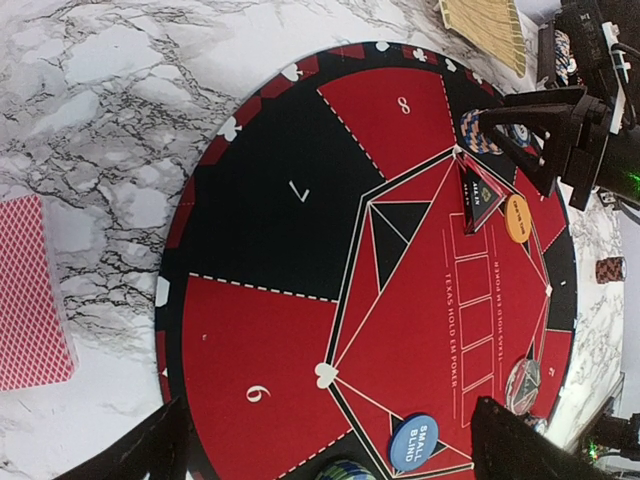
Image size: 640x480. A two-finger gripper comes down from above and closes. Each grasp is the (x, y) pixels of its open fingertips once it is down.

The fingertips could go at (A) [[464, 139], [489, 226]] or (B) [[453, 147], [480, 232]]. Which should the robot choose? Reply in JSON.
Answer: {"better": "B", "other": "blocked"}

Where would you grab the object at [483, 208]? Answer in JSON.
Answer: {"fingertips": [[451, 187], [508, 204]]}

